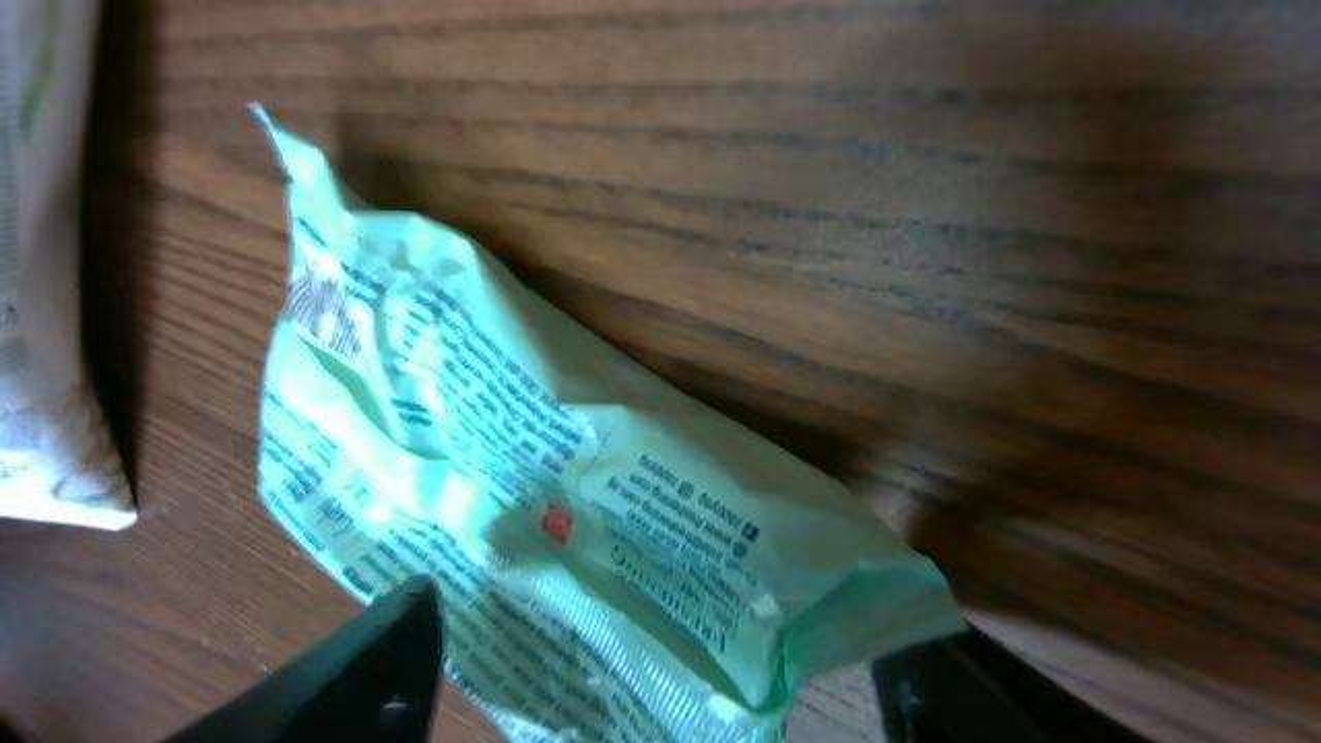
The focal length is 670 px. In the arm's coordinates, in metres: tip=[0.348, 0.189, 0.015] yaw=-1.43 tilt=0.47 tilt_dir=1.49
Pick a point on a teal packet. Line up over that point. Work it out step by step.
Teal packet: pixel (667, 570)
Spot straight below the gripper: (653, 613)
Gap right in the picture ≈ 0.002 m
Gap up in the picture ≈ 0.009 m
Picture right, in the arm's axes = (cos(yaw), sin(yaw)) = (cos(-1.43), sin(-1.43)) = (0.140, -0.990)
Picture up, in the arm's axes = (-sin(yaw), cos(yaw)) = (0.990, 0.140)
Move = gap right * picture right + gap up * picture up = 0.002 * (0.140, -0.990) + 0.009 * (0.990, 0.140) = (0.009, -0.001) m
Goal = tip + move = (0.348, 0.189) + (0.009, -0.001) = (0.357, 0.188) m
Length of the move = sqrt(0.009^2 + (-0.001)^2) = 0.009 m
Lined up to begin with (within 0.02 m)? 0.009 < 0.02, so yes
